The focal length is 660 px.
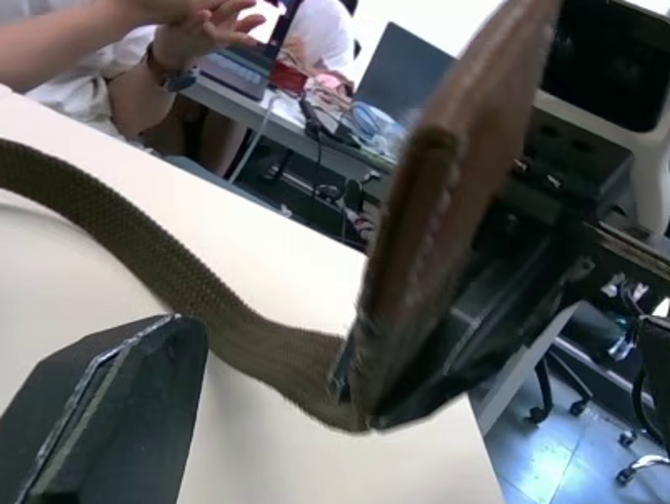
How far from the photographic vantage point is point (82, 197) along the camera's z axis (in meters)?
0.341

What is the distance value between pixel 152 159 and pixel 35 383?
524mm

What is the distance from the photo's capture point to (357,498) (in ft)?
0.956

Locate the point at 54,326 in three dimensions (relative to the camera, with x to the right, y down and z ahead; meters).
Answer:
(-0.127, 0.034, 0.305)

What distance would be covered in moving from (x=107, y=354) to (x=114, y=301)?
27.5 centimetres

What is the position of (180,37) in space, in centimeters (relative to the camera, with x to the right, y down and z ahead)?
(-20.3, -28.3, 91.2)

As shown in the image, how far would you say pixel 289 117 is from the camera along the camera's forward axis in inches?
42.84

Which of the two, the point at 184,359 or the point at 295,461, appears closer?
the point at 184,359

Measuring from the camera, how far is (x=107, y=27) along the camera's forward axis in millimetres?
855

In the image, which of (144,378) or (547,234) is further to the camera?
(547,234)

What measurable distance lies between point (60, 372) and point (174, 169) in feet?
1.692

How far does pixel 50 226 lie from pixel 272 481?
19.4 centimetres

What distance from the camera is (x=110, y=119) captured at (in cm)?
99.1

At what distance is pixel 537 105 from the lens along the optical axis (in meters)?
0.174

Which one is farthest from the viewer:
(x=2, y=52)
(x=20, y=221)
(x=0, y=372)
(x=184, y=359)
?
(x=2, y=52)

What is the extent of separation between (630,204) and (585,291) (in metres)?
0.026

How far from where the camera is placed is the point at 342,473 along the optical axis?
0.301 meters

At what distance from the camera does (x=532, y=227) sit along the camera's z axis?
17.4 cm

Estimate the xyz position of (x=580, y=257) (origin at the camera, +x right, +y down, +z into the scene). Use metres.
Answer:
(0.065, 0.001, 0.170)

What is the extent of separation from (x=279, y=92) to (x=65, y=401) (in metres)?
1.147

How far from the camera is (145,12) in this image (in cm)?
87.5

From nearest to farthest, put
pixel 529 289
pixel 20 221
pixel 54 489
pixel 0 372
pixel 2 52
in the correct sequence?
pixel 54 489
pixel 529 289
pixel 0 372
pixel 20 221
pixel 2 52

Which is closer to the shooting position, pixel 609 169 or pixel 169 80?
pixel 609 169
